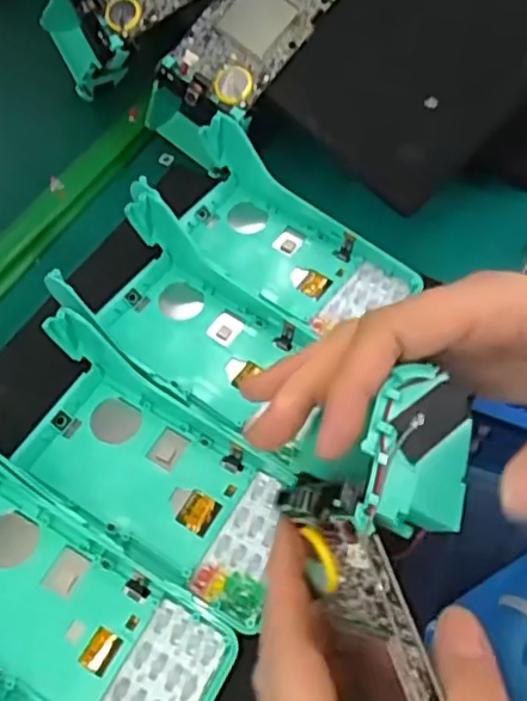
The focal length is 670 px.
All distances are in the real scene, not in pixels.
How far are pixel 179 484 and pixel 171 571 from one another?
0.144ft

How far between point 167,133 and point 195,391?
0.209m

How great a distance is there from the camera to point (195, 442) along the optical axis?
0.360 meters

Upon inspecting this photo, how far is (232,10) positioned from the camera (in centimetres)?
42.3

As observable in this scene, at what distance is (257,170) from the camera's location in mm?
426

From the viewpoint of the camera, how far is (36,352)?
0.397m

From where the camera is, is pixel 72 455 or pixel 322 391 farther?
pixel 72 455

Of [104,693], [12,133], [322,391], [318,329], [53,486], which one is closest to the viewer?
[322,391]

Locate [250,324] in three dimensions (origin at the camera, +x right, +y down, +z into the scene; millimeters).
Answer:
(-8, -16, 396)

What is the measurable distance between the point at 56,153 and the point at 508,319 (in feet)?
3.020

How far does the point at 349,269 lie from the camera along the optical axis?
16.44 inches

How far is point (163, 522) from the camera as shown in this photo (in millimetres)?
342

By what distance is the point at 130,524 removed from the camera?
1.117 feet

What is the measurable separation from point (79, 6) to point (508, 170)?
316 mm

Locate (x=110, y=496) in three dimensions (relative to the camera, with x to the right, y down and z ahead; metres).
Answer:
(-0.078, 0.074, 0.349)

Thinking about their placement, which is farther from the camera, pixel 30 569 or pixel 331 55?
pixel 331 55

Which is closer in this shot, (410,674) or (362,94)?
(410,674)

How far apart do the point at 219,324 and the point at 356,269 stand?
3.68 inches

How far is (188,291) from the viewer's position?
0.413 metres

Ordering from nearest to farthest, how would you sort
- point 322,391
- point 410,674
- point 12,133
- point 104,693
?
point 410,674
point 322,391
point 104,693
point 12,133

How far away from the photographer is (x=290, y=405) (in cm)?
24.5

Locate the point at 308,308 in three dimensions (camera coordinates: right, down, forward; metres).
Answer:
(0.027, -0.025, 0.400)

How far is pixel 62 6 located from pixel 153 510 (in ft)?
1.188
